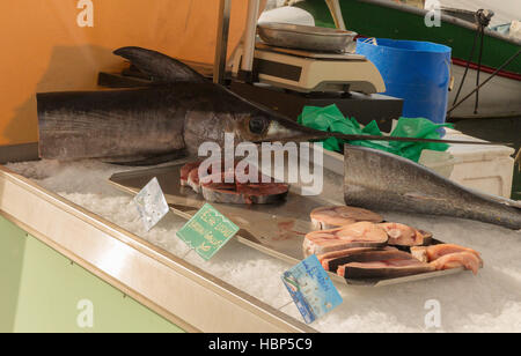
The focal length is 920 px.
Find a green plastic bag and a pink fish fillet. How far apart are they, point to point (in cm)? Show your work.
Green plastic bag: at (372, 128), depth ≈ 250.9 cm
Pink fish fillet: at (345, 238), depth ≈ 188.3 cm
Difference across the image ≈ 29.1 cm
Depth difference = 250.9 − 188.3 = 62.6 cm
Distance = √(difference across the image² + depth difference²) = √(29.1² + 62.6²) = 69.0 cm
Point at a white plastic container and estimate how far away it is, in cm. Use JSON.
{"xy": [475, 165], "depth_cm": 285.1}
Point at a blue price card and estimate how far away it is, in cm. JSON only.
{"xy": [312, 289], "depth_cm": 173.8}
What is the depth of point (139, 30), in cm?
291.4
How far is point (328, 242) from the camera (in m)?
1.86
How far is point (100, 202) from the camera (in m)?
2.15
